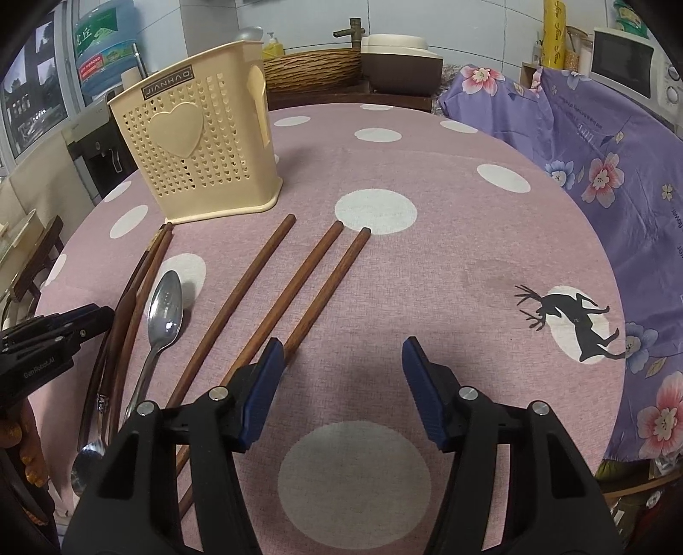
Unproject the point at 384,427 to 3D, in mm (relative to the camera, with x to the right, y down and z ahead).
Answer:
(20, 73, 110)

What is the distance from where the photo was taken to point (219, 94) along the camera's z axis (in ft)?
0.470

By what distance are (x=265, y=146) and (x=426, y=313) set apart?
191 mm

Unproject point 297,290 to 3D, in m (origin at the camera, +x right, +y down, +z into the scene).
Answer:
(-0.029, 0.009, 0.166)

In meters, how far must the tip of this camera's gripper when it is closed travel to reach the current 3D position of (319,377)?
0.021

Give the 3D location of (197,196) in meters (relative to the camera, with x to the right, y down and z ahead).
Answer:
(-0.139, -0.076, 0.217)

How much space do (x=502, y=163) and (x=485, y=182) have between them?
0.283 ft

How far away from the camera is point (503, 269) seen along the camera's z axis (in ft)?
0.553

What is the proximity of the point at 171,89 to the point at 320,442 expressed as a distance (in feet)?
0.836

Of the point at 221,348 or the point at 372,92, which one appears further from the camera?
the point at 372,92

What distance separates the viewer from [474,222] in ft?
0.673

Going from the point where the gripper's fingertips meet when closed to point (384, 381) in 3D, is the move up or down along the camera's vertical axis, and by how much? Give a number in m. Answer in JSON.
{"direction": "down", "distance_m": 0.018}

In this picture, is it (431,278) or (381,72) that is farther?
(381,72)

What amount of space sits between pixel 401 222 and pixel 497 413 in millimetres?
169

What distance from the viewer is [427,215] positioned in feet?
0.701

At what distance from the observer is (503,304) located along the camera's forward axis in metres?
0.149

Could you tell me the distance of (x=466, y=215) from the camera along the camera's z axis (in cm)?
21.1

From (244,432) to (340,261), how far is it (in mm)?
133

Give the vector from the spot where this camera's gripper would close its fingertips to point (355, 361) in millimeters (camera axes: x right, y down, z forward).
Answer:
(6, 9, 6)

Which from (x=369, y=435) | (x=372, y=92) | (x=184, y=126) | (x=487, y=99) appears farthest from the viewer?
(x=372, y=92)

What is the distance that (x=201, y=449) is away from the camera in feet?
0.163

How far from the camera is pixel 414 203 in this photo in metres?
0.225

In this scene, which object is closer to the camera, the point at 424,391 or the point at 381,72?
the point at 424,391

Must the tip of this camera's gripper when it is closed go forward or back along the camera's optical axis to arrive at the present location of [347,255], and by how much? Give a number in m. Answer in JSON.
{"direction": "forward", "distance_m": 0.055}

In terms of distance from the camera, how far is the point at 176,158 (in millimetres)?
182

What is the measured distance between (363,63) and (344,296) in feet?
2.383

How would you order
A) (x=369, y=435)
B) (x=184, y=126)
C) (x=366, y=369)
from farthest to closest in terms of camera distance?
1. (x=184, y=126)
2. (x=366, y=369)
3. (x=369, y=435)
